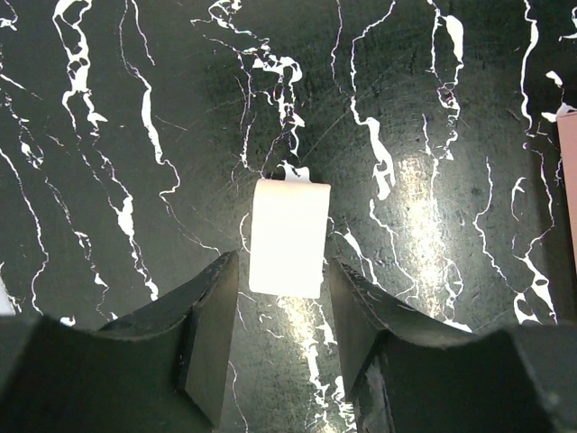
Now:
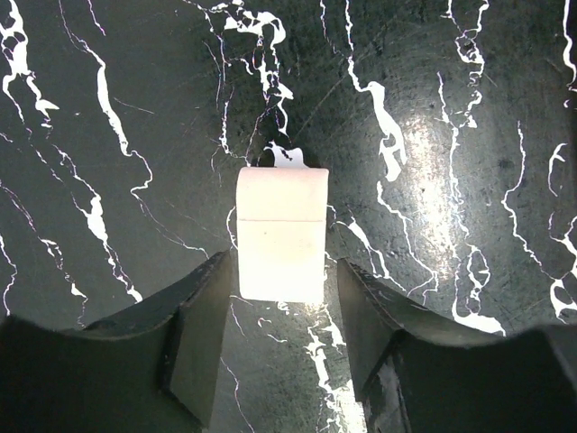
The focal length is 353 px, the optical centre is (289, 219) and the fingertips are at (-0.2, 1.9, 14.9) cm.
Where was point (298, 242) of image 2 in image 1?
[302, 248]
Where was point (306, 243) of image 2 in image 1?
[309, 248]
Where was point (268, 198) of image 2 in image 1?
[279, 206]
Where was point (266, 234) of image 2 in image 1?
[276, 239]
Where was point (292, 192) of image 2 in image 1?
[299, 202]
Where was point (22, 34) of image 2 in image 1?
[85, 60]
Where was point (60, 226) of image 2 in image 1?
[93, 221]
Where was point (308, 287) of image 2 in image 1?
[307, 287]
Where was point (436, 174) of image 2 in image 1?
[419, 196]
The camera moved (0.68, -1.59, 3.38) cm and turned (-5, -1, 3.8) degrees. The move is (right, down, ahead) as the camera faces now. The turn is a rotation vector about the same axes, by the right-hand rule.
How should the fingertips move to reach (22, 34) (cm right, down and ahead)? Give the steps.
Same point in image 1: (85, 60)
Lens distortion: small
Corrected for the turn = (85, 60) rotated by (5, 1, -3.8) degrees = (73, 38)
Parallax in x = 73 - 22 = 51 px
Pixels from centre = 73 - 289 = -216 px
Depth = (focal length * move right - pixels from centre * move ahead) / parallax = (353 * 0.68 - (-216) * 3.38) / 51 = (240.04 - (-730.08)) / 51 = 970.12 / 51 = 19.0 cm
Right of the camera: about -14.6 cm
Down from the camera: about -10.1 cm
From the fingertips = (right, down, depth) - fingertips = (-14.6, -10.1, 19.0) - (-0.2, 1.9, 14.9) = (-14.4, -12.0, 4.1) cm
If I closed now, would that point be between the fingertips? no
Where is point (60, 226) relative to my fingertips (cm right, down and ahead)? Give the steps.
Same point in image 1: (93, 221)
Lens distortion: small
Corrected for the turn = (93, 221) rotated by (5, 1, -3.8) degrees = (100, 203)
Parallax in x = 100 - 60 = 40 px
Pixels from centre = 100 - 289 = -189 px
Depth = (focal length * move right - pixels from centre * move ahead) / parallax = (353 * 0.68 - (-189) * 3.38) / 40 = (240.04 - (-638.82)) / 40 = 878.86 / 40 = 22.0 cm
Right of the camera: about -14.5 cm
Down from the camera: about 0.4 cm
From the fingertips = (right, down, depth) - fingertips = (-14.5, 0.4, 22.0) - (-0.2, 1.9, 14.9) = (-14.3, -1.5, 7.1) cm
If I closed now, would that point be between the fingertips? no
